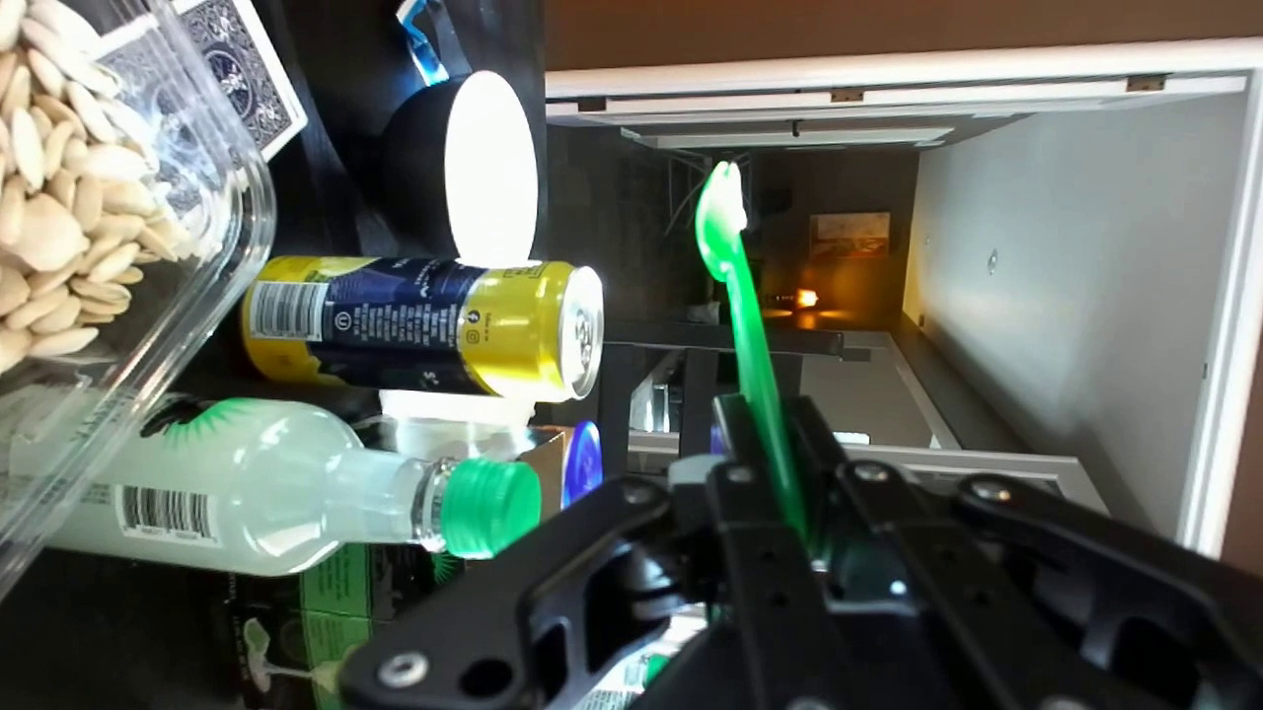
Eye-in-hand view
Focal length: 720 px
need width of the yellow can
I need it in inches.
2.1

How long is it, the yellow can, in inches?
5.8

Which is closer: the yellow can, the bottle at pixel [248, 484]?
bottle

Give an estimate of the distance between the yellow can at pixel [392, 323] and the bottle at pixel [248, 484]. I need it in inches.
4.3

